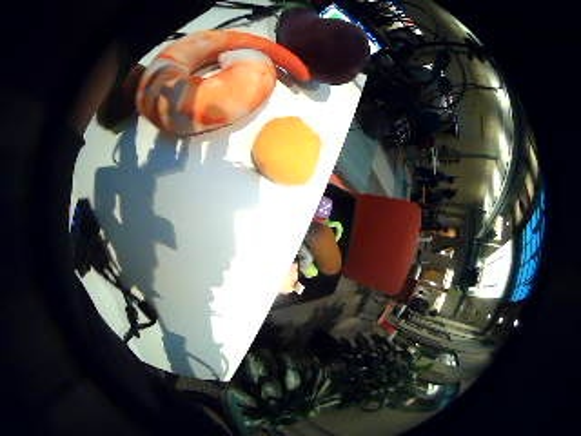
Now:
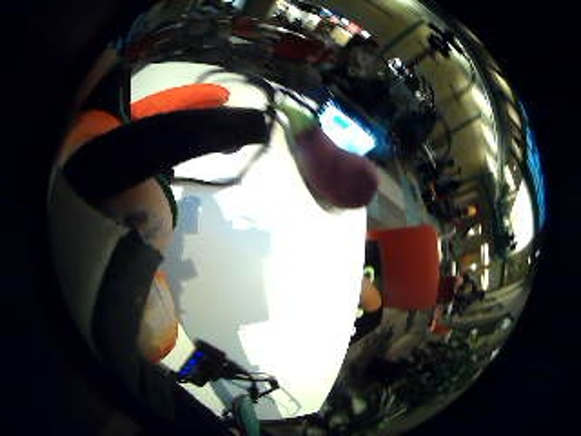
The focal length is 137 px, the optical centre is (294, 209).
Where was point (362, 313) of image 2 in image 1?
[316, 272]
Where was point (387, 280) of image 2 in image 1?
[353, 247]
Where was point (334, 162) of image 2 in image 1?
[313, 24]
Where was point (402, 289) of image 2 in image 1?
[366, 262]
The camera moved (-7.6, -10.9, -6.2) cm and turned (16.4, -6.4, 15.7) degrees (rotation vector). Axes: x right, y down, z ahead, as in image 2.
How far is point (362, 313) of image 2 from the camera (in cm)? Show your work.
Same point in image 1: (316, 272)
Lens distortion: too large to triangulate
Depth ≈ 44.9 cm
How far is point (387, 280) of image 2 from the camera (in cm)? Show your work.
Same point in image 1: (353, 247)
Lens distortion: too large to triangulate
Depth ≈ 51.6 cm
